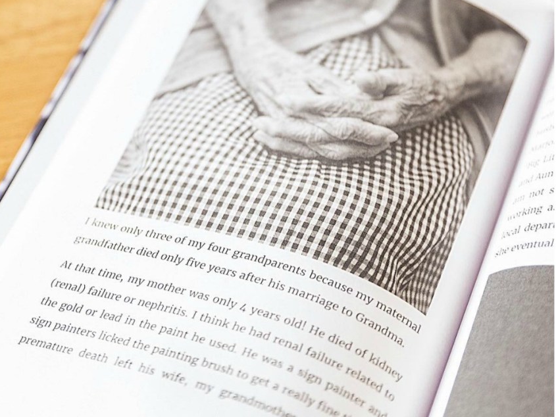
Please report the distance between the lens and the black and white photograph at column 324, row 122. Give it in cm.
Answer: 35.3 cm
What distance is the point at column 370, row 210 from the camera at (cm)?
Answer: 33.6 cm
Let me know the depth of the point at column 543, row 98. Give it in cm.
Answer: 36.0 cm
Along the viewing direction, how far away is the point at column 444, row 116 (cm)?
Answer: 35.6 cm
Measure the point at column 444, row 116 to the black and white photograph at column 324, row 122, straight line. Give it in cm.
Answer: 3.7 cm
